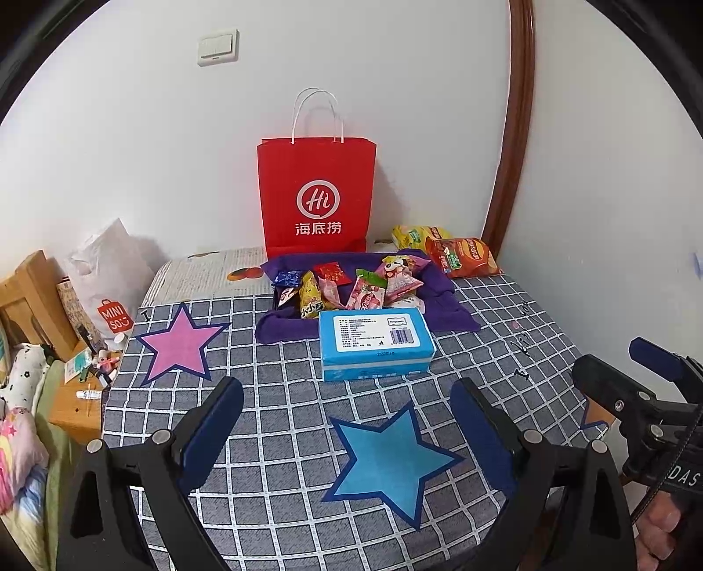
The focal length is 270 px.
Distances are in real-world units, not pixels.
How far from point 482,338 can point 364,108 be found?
0.55m

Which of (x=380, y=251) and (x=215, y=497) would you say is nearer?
(x=215, y=497)

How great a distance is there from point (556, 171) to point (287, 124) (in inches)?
27.56

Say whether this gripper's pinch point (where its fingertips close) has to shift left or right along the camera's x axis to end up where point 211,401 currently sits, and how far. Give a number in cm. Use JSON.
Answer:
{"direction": "left", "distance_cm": 5.0}

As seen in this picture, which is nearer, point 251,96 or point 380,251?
point 251,96

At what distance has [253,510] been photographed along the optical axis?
0.22 meters

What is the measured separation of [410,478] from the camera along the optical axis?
26.1 cm

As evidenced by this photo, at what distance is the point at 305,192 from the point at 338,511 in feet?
1.68

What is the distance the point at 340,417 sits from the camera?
327 millimetres

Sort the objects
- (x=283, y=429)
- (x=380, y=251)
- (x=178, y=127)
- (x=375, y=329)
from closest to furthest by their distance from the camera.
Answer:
(x=283, y=429) → (x=375, y=329) → (x=178, y=127) → (x=380, y=251)

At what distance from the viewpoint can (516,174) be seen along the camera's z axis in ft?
2.06

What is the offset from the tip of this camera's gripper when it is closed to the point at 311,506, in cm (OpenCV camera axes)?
(-3.7, 18.1, 10.0)

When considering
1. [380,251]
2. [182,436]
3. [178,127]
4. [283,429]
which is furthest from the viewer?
[380,251]

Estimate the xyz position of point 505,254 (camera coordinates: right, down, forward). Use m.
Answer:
(0.528, -0.168, 0.774)

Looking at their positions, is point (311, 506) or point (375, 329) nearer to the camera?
point (311, 506)

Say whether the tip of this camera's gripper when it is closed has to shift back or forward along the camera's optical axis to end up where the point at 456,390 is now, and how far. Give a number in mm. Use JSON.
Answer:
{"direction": "back", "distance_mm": 26}

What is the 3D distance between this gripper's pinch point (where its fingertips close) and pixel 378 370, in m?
0.25

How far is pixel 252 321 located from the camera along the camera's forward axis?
447 millimetres

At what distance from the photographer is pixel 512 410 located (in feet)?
1.07

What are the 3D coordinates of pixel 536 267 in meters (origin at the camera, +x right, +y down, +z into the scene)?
(0.568, -0.112, 0.655)

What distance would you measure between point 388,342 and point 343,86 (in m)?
0.55

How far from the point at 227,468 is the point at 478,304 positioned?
1.755ft

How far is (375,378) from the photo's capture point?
37.7 cm

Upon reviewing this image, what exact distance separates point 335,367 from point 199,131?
1.839 ft

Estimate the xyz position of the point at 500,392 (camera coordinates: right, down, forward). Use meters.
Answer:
(0.239, 0.134, 0.354)

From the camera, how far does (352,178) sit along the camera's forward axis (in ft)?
1.60

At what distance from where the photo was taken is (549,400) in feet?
1.09
